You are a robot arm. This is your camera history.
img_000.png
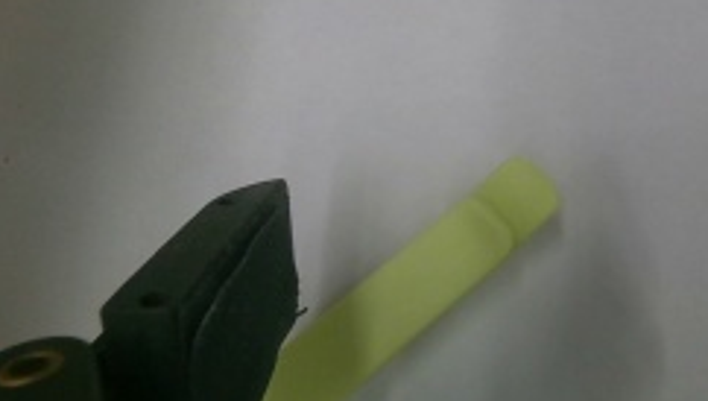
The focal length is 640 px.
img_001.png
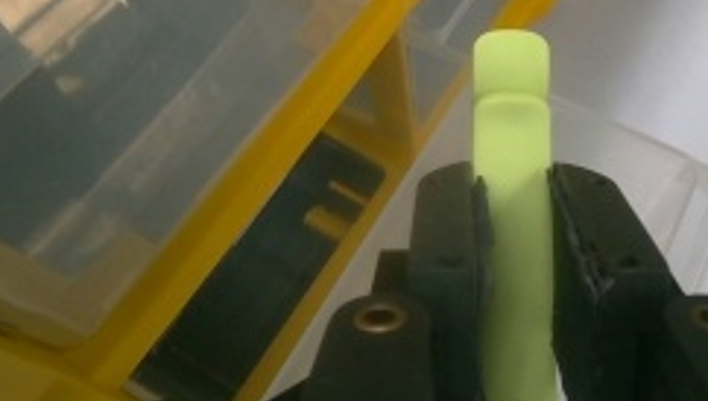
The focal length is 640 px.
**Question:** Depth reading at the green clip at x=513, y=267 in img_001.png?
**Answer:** 88 millimeters.

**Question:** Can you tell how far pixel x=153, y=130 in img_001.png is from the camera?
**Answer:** 134 millimeters.

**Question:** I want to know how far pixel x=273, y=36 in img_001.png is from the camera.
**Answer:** 148 millimeters.

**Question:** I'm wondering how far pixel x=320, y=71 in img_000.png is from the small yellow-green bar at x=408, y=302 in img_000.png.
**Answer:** 52 millimeters.

